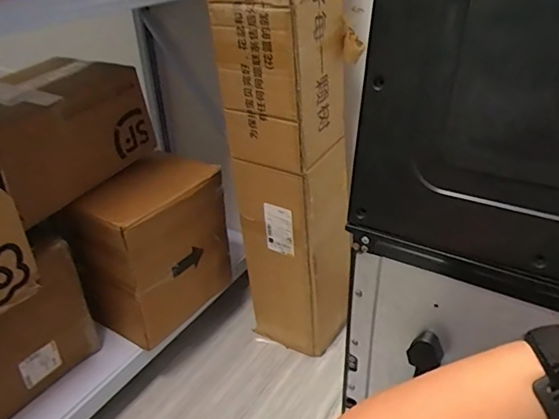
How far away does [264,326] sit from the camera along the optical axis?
53.57 inches

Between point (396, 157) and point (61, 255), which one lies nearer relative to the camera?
point (396, 157)

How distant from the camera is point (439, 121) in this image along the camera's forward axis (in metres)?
0.384

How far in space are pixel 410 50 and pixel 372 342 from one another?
301mm

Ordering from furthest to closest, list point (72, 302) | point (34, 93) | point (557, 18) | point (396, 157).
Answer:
1. point (72, 302)
2. point (34, 93)
3. point (396, 157)
4. point (557, 18)

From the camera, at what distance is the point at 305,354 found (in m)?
1.311

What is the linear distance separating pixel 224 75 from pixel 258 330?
741 mm

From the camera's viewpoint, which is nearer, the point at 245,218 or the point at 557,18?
the point at 557,18

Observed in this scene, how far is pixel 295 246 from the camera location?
111.7cm

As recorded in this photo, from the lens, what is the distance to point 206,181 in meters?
1.147

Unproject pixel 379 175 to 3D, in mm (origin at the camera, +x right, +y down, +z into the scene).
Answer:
(90, -31, 428)

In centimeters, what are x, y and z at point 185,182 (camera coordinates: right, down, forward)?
(-22.0, -6.3, 110.9)

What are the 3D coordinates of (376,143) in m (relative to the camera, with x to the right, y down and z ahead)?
(0.085, -0.058, 0.416)

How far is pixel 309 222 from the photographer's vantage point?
1.068m

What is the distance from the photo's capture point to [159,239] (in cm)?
105.6

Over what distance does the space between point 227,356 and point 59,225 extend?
22.38 inches

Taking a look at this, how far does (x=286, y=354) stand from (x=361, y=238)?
92.9 centimetres

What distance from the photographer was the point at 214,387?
1232 mm

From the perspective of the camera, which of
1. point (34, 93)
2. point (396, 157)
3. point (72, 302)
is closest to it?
point (396, 157)

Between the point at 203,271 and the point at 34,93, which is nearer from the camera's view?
the point at 34,93

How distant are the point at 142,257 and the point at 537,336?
871 millimetres

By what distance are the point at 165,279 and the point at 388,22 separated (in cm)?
88.1

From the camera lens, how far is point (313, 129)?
97.5 cm
